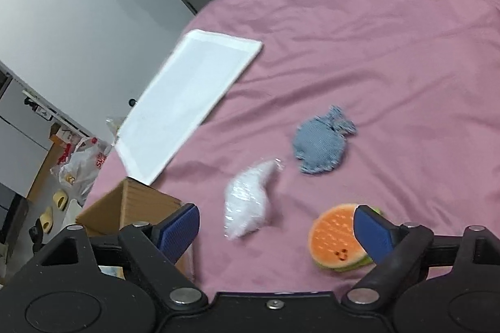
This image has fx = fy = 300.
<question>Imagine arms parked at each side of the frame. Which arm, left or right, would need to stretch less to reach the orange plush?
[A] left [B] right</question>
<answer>[B] right</answer>
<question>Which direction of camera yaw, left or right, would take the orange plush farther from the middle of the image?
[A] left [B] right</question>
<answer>[A] left</answer>
